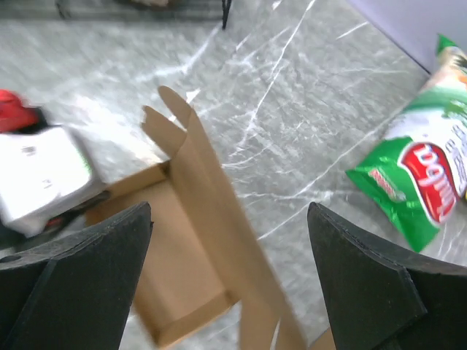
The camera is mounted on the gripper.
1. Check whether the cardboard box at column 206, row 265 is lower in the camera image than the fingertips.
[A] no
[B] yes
[B] yes
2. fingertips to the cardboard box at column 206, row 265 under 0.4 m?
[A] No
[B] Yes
[B] Yes
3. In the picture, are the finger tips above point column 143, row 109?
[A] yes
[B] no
[B] no
